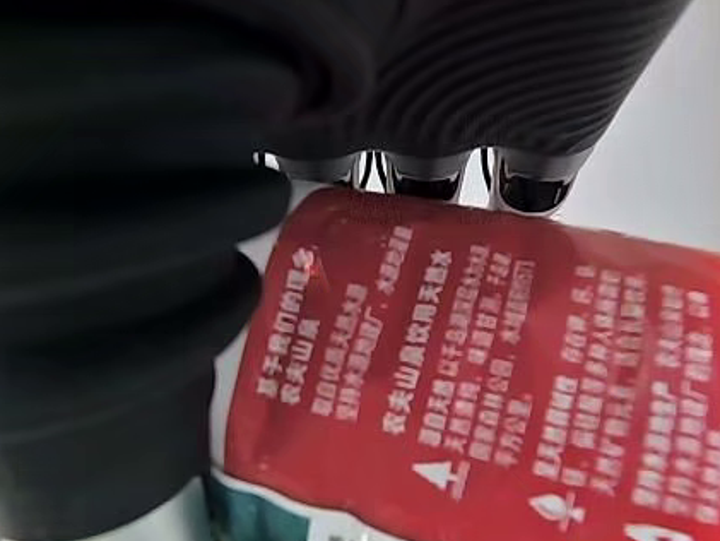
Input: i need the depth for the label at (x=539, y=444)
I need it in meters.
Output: ~0.065 m
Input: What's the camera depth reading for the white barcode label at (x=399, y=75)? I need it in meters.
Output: no white barcode label visible
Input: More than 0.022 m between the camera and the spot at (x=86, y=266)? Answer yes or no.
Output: yes
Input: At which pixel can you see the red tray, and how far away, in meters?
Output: not in this picture
